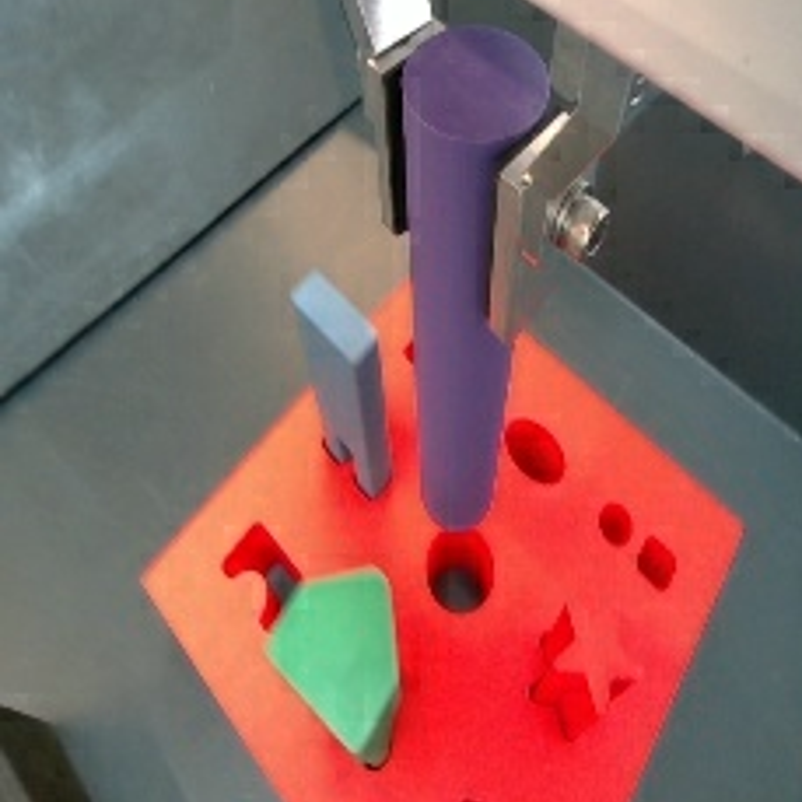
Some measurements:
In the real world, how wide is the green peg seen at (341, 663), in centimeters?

3.8 cm

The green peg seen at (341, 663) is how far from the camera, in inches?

6.7 in

